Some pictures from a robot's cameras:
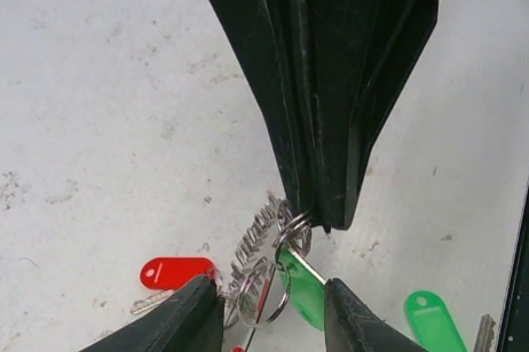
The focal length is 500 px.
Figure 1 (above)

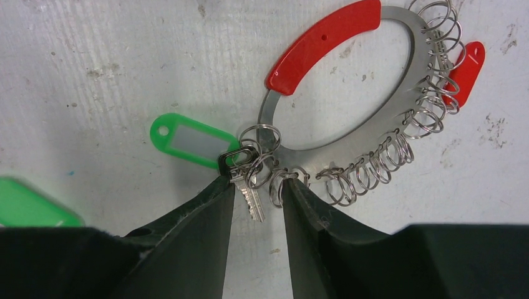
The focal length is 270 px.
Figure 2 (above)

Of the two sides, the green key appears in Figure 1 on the right.
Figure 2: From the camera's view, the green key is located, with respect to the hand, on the left.
